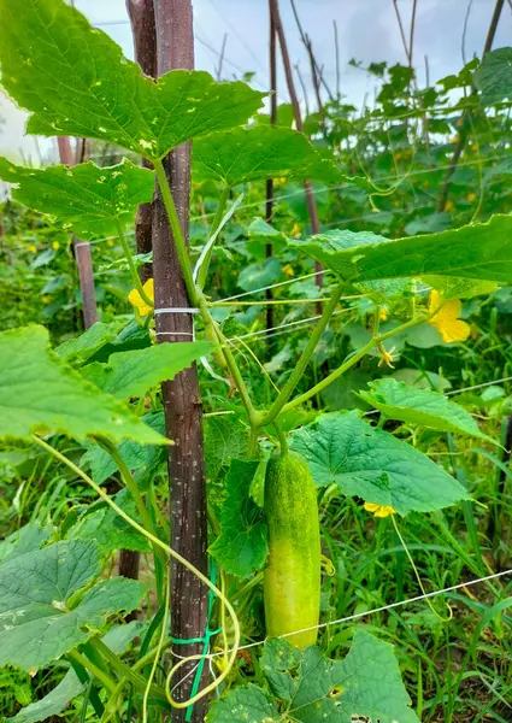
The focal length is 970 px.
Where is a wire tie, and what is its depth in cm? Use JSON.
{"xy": [176, 310], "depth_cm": 90.4}
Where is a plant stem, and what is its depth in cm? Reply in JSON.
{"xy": [304, 358], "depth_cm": 88.2}
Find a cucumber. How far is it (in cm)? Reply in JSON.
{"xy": [293, 551], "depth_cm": 93.8}
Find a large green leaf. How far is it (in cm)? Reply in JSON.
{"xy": [323, 688], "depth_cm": 93.5}
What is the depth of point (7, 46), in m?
0.758
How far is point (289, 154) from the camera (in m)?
0.884
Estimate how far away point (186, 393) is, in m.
0.908
